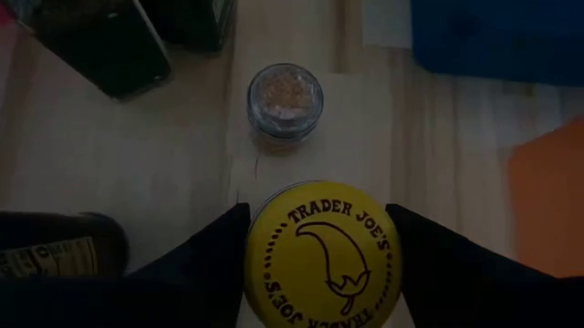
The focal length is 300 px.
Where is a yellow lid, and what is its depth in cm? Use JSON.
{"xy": [323, 255], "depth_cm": 7.8}
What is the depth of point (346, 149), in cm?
20.4
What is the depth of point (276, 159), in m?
0.20
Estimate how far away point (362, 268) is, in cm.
7.9
